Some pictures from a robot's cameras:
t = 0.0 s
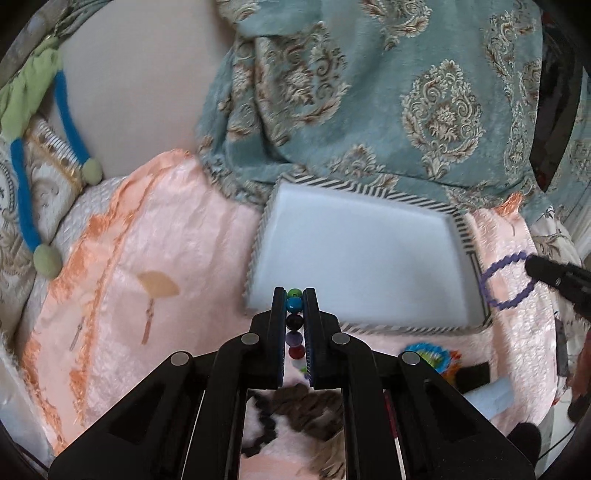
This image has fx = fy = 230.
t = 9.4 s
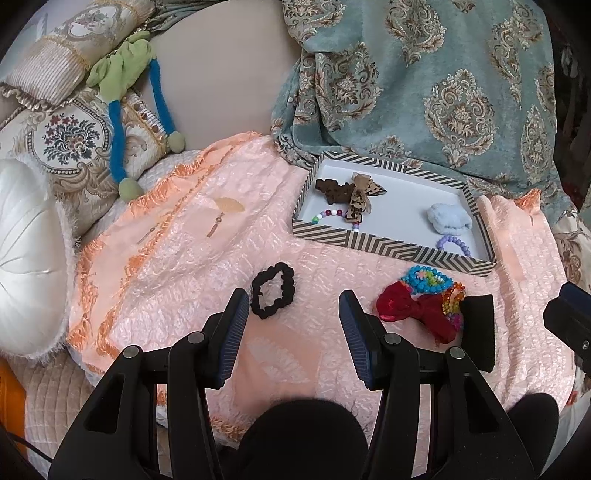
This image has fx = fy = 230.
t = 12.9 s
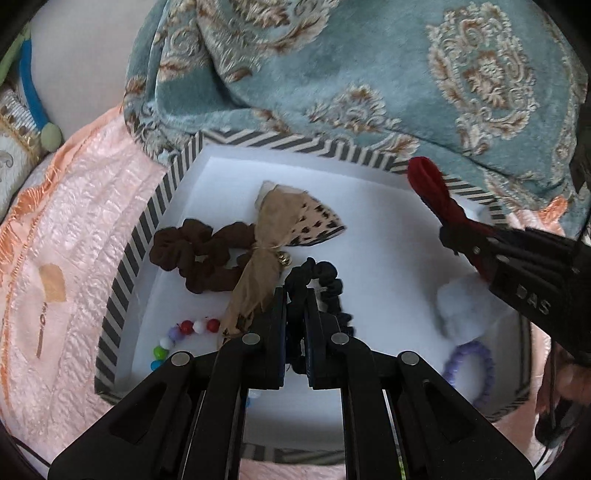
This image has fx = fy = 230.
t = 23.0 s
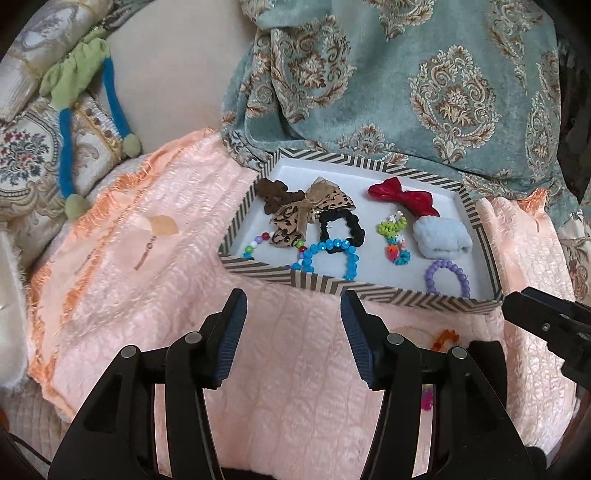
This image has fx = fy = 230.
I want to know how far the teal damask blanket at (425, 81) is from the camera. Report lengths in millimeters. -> 296 mm
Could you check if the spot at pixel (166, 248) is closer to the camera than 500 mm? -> Yes
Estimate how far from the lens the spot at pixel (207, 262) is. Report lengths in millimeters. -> 242 mm
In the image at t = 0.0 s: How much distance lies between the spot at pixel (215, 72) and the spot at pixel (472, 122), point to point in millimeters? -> 533 mm
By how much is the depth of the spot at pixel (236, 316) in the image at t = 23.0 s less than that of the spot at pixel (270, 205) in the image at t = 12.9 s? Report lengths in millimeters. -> 58 mm
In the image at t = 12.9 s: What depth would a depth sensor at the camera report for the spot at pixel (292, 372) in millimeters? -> 125 mm
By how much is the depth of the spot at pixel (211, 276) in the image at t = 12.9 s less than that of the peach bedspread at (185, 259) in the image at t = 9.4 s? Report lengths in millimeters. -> 172 mm
